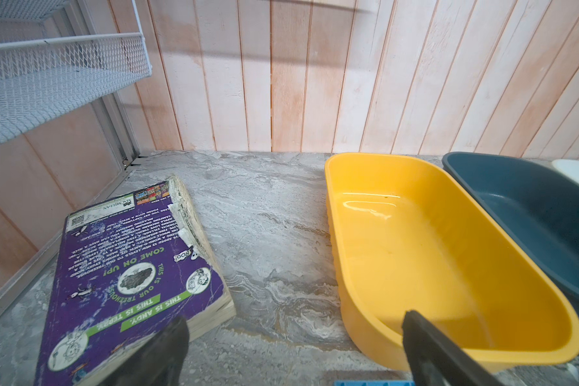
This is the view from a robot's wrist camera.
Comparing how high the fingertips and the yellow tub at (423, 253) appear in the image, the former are lower.
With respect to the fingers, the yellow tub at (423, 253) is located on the right.
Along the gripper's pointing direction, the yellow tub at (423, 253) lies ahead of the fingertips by 14.5cm.
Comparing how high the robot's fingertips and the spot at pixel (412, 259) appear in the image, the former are lower.
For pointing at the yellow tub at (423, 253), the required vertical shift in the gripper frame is down.
